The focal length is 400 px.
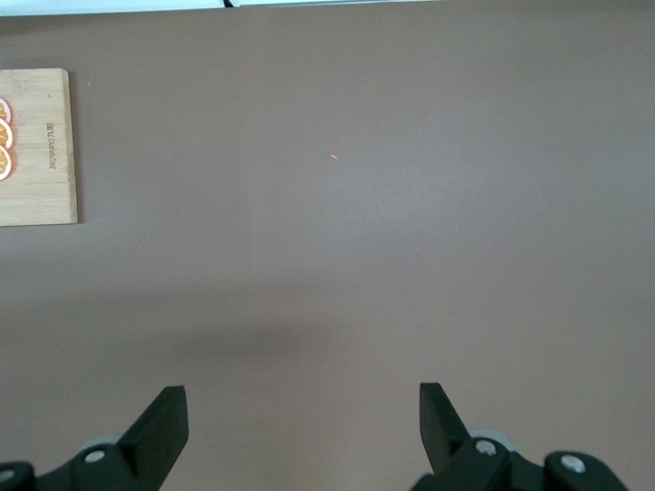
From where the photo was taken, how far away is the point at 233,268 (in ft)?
2.083

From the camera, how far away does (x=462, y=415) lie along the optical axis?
2.119 feet

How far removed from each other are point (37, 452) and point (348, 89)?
779mm

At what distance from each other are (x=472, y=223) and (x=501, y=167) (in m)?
0.101

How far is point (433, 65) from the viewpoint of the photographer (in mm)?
622

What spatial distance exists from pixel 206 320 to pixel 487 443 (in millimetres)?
591

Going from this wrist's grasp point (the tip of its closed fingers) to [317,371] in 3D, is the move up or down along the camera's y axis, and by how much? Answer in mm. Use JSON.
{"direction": "down", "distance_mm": 143}

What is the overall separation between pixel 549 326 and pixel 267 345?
1.504 ft

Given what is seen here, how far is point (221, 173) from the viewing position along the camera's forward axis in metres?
0.628

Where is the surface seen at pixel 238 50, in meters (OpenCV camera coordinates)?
(-0.144, -0.310, 0.621)

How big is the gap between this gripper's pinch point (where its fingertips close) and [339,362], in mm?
496

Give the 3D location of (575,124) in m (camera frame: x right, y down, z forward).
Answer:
(0.392, -0.196, 0.626)

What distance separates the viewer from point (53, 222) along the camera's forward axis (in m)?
0.619

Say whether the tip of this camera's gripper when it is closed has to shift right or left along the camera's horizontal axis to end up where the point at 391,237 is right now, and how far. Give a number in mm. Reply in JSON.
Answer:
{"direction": "right", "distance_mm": 109}

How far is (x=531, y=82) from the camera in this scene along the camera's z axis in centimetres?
62.4

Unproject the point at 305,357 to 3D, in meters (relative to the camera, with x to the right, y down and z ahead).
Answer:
(-0.040, 0.179, 0.641)

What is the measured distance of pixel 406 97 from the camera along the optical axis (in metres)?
0.624

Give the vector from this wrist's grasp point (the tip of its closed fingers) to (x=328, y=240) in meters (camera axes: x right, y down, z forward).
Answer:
(0.008, -0.070, 0.470)

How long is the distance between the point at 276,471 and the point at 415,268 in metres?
0.404

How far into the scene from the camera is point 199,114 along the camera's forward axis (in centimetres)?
62.4

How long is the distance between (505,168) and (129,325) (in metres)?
0.656

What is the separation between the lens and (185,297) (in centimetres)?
63.7
